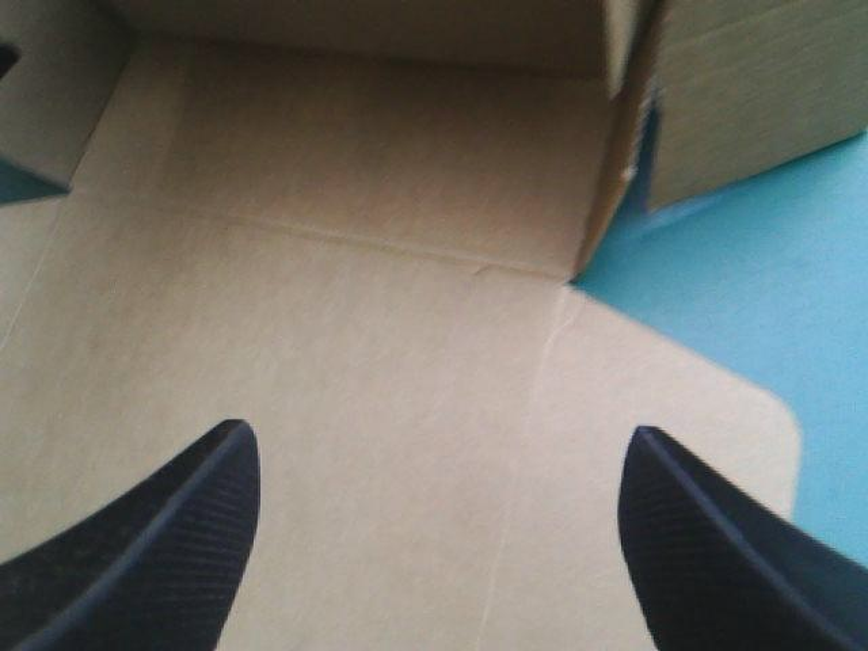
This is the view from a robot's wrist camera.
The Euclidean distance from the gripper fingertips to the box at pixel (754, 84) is one hundred sixty-seven millimetres.
